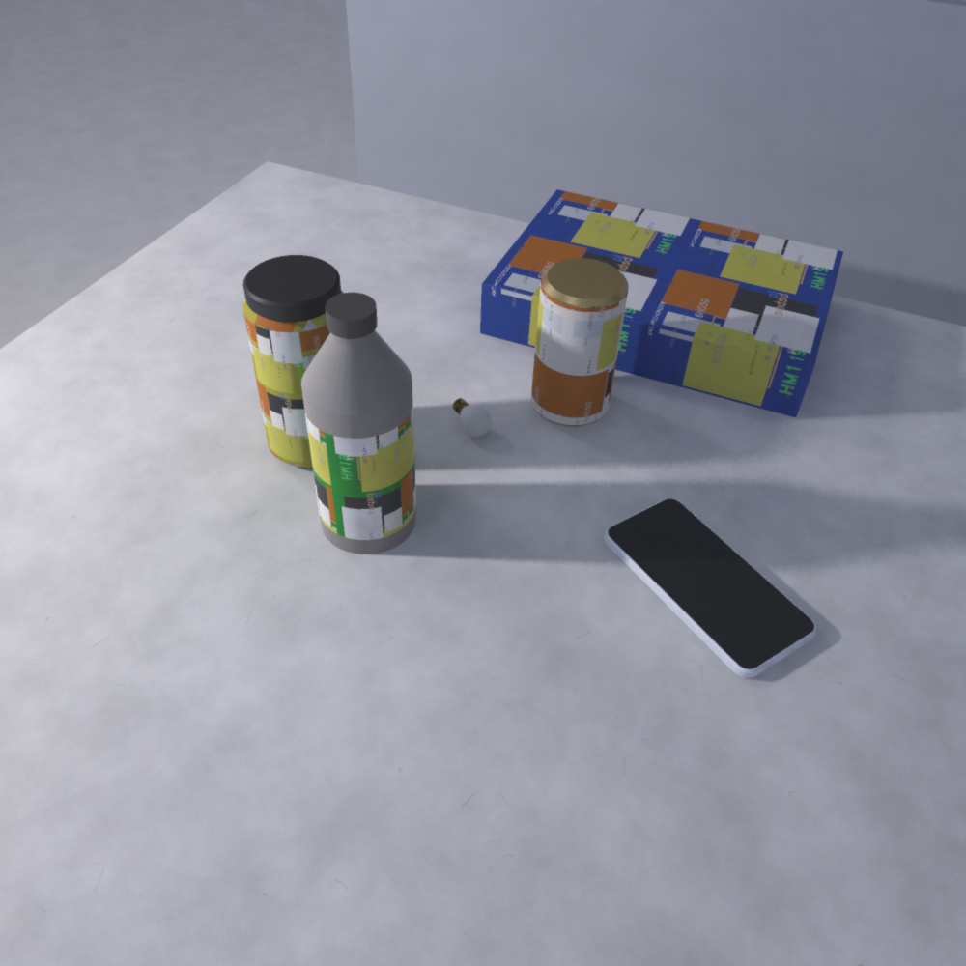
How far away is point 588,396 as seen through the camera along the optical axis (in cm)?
71.3

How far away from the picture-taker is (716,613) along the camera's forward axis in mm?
593

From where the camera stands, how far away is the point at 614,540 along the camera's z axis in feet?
2.09

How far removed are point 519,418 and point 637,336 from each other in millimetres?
126

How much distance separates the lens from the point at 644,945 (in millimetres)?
451

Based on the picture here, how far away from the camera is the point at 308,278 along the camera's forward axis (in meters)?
0.61

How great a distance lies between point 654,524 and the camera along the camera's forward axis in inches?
25.60

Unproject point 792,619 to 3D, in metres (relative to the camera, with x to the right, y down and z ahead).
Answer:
(0.204, 0.090, 0.592)

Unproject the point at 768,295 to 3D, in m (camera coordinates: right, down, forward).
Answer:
(0.252, -0.166, 0.791)

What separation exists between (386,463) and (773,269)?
448 millimetres

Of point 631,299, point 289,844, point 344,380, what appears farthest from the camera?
point 631,299

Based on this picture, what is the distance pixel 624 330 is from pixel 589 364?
0.09 meters

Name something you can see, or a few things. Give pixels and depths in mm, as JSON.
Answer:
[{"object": "can", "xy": [578, 340], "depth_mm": 674}, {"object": "bottle", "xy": [360, 432], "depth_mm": 553}]

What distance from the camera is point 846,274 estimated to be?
1110 mm

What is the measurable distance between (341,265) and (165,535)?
1.254ft

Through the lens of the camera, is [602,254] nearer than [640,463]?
No

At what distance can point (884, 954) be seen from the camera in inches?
17.78

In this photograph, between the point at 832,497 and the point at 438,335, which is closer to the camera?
the point at 832,497
